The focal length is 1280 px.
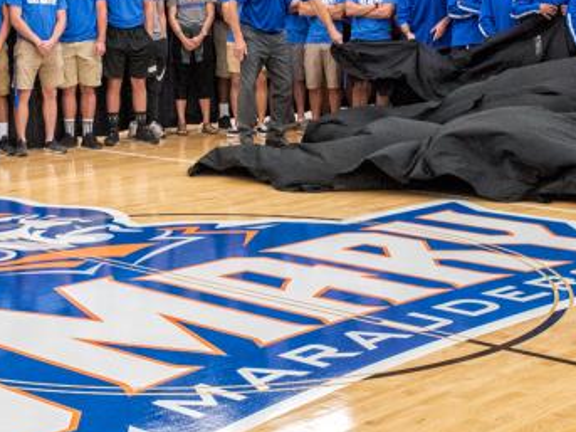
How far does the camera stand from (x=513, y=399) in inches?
175

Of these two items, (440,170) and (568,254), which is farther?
(440,170)

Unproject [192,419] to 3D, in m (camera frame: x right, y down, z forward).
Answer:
(-0.32, 0.67, 4.27)

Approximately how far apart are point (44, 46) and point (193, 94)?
7.80 feet

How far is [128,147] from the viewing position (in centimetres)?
1124

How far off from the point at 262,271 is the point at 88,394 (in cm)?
192

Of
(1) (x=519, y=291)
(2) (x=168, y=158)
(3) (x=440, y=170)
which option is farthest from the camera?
(2) (x=168, y=158)

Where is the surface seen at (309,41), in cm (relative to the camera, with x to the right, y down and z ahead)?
(20, -159, 1164)

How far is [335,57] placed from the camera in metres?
11.3

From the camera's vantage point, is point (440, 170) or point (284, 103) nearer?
point (440, 170)

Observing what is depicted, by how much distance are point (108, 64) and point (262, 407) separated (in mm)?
7394

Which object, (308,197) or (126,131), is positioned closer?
(308,197)

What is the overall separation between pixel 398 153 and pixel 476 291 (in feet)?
9.18

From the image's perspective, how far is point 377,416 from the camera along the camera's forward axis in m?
4.29

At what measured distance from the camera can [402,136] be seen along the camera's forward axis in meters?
9.05

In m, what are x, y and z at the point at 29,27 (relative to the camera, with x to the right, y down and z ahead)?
(-2.12, -1.54, 10.55)

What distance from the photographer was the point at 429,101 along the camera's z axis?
35.2 feet

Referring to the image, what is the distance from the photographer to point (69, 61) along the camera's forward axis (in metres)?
10.9

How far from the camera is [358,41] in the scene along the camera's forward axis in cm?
1124

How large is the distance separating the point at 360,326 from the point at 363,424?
1.16m

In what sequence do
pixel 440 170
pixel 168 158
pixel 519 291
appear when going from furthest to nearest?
pixel 168 158 > pixel 440 170 > pixel 519 291

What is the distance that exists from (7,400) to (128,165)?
225 inches

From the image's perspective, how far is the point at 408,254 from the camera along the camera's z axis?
6708 mm
